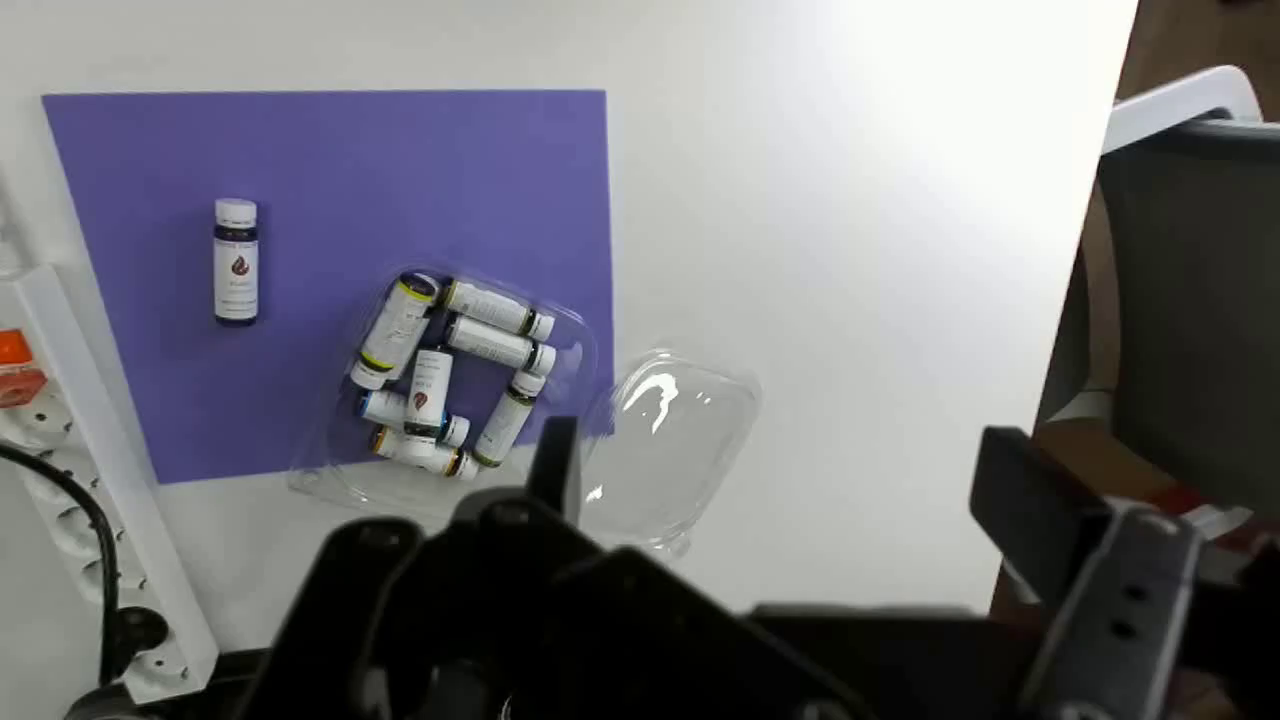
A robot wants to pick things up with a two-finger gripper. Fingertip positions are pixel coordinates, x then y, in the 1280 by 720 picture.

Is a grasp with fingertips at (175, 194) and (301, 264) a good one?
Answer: Yes

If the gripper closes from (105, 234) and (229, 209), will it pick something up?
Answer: No

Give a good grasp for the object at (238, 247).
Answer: [[202, 256], [279, 263]]

